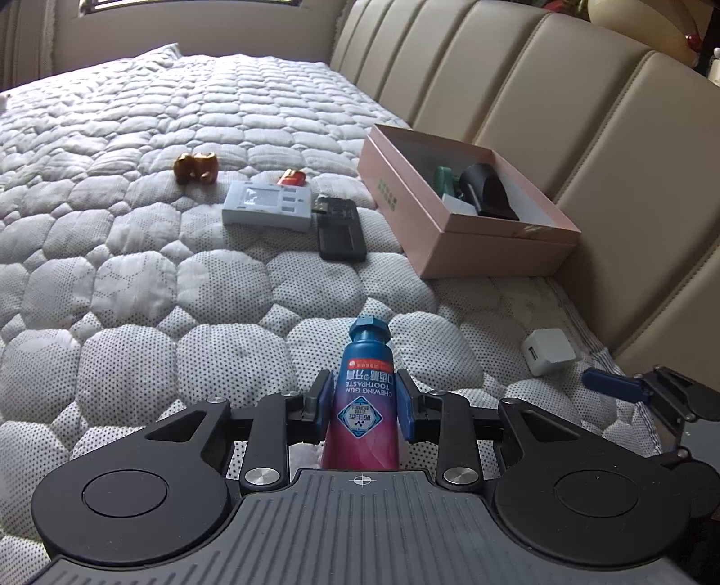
With pixel 483,34 set to zero depth, pixel 249,36 sits at 103.8 centimetres.
Pixel 605,422 lies at roughly 22.3 centimetres from the camera.
The camera's distance to pixel 503,96 comes out to 40.9 centimetres.
From pixel 605,422 to pixel 249,36 it is 223.1 centimetres.
